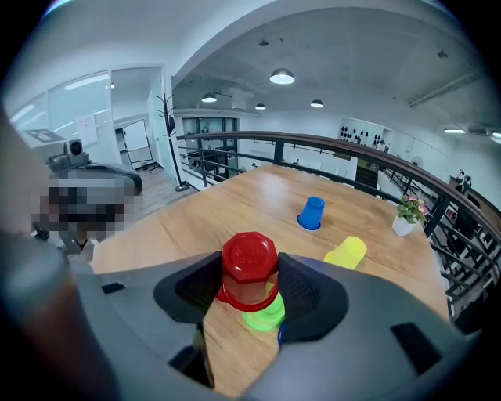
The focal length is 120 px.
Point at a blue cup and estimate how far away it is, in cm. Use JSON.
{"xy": [311, 213], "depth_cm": 29.1}
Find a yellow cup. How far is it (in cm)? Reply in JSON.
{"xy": [345, 252], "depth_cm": 17.4}
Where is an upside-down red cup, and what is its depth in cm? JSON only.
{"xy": [248, 270], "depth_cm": 8.2}
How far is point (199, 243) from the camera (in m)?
0.27
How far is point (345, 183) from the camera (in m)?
0.65
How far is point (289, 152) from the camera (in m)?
5.68
